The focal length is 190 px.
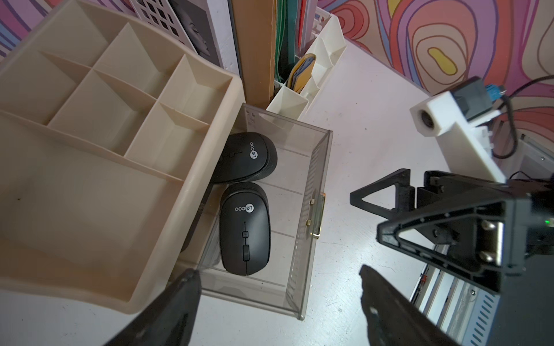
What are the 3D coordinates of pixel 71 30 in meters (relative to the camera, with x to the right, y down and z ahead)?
(-0.183, -0.117, 0.172)

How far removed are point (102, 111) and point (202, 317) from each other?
0.345 meters

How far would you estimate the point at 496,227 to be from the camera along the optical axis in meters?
0.130

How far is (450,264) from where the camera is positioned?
0.142 meters

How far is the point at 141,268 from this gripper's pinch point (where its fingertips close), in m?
0.127

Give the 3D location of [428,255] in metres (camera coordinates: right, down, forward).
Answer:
(0.116, 0.061, 0.148)

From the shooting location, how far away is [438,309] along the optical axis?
377mm

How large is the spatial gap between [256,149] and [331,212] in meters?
0.253

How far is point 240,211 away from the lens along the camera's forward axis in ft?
0.728

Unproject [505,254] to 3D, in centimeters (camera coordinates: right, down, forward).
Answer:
(15.0, 5.2, 12.7)

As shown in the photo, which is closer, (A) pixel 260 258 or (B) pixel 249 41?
(A) pixel 260 258

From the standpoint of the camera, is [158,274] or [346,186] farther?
[346,186]

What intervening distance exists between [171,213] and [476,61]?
2.347 ft

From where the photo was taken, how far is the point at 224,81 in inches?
7.95

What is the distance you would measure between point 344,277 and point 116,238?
0.376 m

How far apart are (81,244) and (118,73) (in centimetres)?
14.1

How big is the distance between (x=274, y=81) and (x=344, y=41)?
28.1 centimetres

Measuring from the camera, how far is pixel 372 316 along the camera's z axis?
3.33 inches

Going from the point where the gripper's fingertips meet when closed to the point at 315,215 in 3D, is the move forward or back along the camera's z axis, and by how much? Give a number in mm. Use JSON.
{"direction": "forward", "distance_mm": 114}

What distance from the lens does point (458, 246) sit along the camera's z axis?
0.147 m

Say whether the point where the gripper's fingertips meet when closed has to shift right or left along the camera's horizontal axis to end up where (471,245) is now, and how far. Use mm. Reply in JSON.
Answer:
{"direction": "right", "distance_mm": 140}

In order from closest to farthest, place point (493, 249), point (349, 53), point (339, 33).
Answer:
point (493, 249) < point (339, 33) < point (349, 53)

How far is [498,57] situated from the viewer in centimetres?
44.6

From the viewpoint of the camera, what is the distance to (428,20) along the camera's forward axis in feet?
1.578

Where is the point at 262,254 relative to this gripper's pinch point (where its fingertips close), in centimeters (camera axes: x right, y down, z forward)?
(-1.7, 3.9, 12.5)

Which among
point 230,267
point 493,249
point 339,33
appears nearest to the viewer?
point 493,249
